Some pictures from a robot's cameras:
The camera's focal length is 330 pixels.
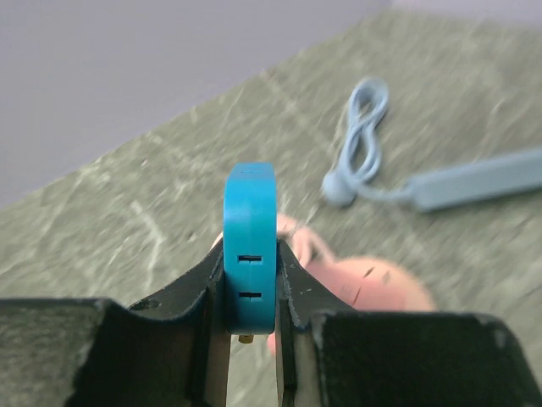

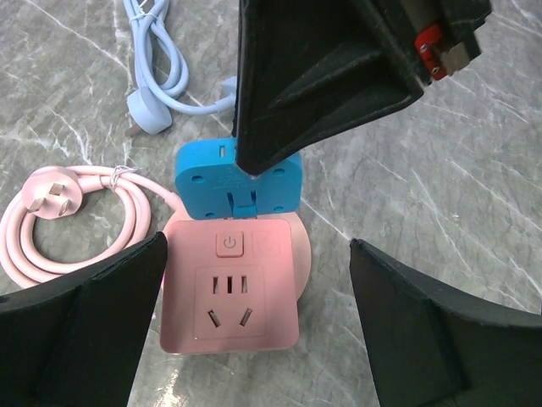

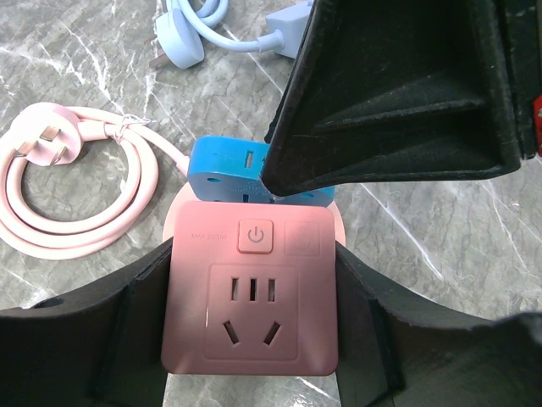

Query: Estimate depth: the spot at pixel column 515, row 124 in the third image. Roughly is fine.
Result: The depth of the spot at pixel column 515, row 124 in the third image is 7cm.
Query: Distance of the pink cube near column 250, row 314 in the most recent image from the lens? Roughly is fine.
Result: The camera depth at the pink cube near column 250, row 314 in the most recent image is 11cm.
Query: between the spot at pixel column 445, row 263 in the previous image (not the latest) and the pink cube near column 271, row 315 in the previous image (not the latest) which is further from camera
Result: Ranking the spot at pixel column 445, row 263 in the previous image (not the latest) and the pink cube near column 271, row 315 in the previous image (not the latest) by depth, the farther comes out as the spot at pixel column 445, row 263 in the previous image (not the latest).
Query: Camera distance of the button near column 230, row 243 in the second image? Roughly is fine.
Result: From where the picture was taken, the button near column 230, row 243 in the second image is about 15cm away.
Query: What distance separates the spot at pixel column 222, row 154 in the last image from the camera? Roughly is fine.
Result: Along the camera's viewing axis, the spot at pixel column 222, row 154 in the last image is 13cm out.
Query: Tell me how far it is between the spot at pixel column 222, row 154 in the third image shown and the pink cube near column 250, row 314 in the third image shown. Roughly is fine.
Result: The spot at pixel column 222, row 154 in the third image shown and the pink cube near column 250, row 314 in the third image shown are 6cm apart.
